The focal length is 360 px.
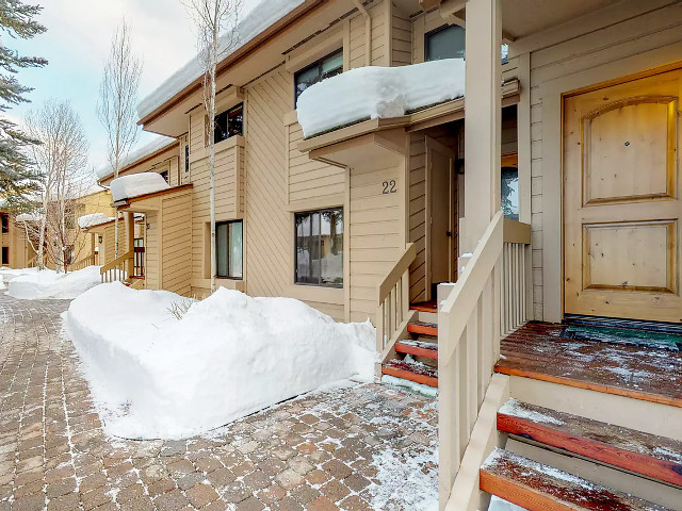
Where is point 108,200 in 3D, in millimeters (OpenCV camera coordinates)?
(-14890, -3510, 22812)

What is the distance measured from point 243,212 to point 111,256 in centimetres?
1569

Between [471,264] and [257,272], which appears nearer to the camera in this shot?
[471,264]

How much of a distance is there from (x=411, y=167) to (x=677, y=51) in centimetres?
261

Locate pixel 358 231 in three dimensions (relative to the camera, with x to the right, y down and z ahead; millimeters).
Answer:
(265, -361, 5367)

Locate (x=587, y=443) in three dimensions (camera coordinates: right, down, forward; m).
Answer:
(1.18, 0.90, 1.71)

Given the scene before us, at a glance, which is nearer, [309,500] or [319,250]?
[309,500]

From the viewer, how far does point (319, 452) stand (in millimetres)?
2520

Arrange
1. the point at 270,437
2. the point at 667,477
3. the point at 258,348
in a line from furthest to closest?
the point at 258,348
the point at 270,437
the point at 667,477

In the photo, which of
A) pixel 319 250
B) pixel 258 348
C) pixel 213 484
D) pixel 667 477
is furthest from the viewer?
pixel 319 250

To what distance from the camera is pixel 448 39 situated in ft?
16.5

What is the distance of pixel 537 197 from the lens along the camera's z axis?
369 centimetres

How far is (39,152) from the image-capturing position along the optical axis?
45.4 ft

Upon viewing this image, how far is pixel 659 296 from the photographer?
3.04 metres

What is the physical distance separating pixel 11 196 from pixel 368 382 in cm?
1254

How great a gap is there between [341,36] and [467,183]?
4679 millimetres

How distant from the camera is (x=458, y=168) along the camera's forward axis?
5.34 meters

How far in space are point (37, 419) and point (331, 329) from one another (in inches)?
112

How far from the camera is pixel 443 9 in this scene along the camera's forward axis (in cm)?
267

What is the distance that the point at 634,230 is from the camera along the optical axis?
3145mm

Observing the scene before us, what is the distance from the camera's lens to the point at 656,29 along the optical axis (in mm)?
2984

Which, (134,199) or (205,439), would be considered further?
(134,199)

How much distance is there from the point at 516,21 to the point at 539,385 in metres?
3.42
